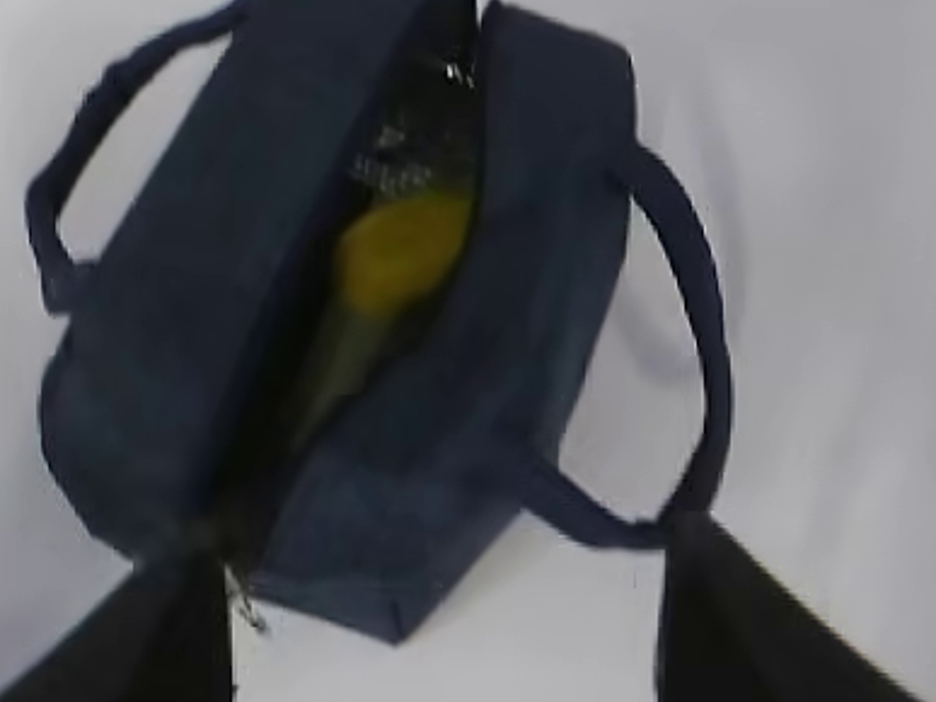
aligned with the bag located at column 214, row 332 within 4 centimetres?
no

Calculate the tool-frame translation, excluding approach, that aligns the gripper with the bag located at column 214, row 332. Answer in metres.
0.062 left and 0.068 down

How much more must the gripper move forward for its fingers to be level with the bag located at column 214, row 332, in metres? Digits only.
0.225

